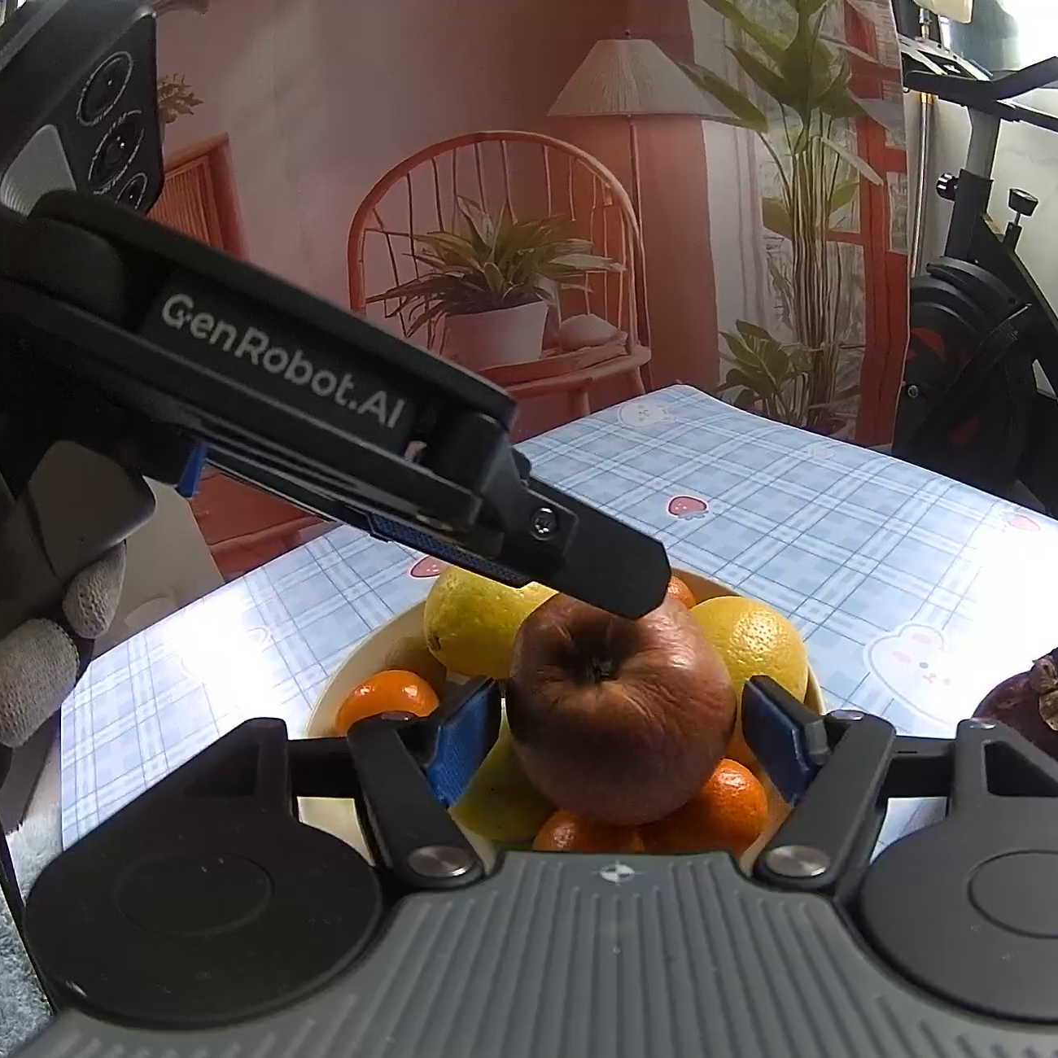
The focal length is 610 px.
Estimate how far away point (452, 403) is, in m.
0.075
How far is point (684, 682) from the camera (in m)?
0.121
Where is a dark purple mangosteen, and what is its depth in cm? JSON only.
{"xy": [1049, 723], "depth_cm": 14.2}
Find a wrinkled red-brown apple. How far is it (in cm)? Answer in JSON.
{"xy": [622, 717], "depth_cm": 11.7}
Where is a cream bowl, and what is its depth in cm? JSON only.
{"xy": [328, 699], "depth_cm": 22.4}
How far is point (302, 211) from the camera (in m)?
0.640
